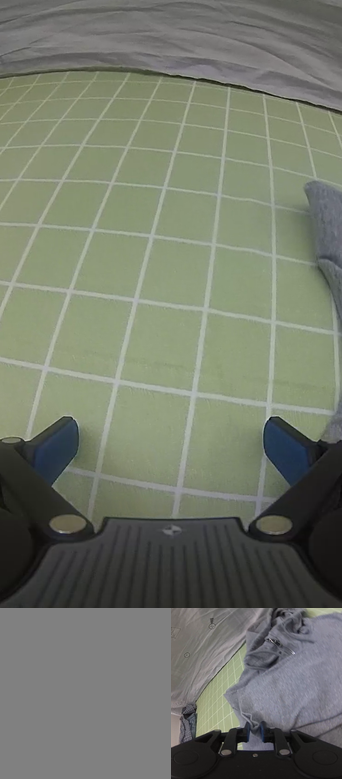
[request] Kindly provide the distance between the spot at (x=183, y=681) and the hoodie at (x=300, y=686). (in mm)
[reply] 595 mm
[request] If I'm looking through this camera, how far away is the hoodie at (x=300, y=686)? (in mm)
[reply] 131 mm
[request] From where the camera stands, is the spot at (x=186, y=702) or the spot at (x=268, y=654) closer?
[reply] the spot at (x=268, y=654)
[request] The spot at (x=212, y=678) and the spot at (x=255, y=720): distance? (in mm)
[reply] 399 mm
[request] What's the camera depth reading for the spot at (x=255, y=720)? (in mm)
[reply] 155 mm
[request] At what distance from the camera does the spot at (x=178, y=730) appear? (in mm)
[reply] 572 mm
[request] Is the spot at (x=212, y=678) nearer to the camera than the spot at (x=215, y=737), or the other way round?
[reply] the spot at (x=215, y=737)
